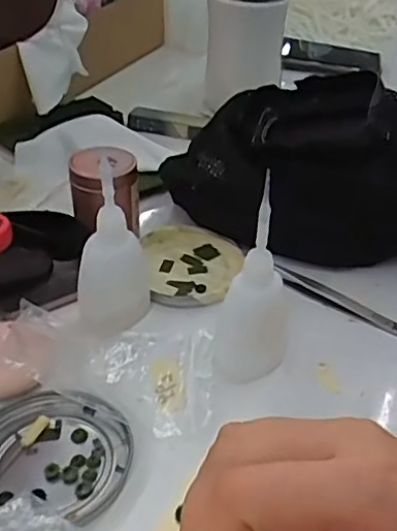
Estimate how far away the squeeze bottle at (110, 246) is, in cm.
36.6
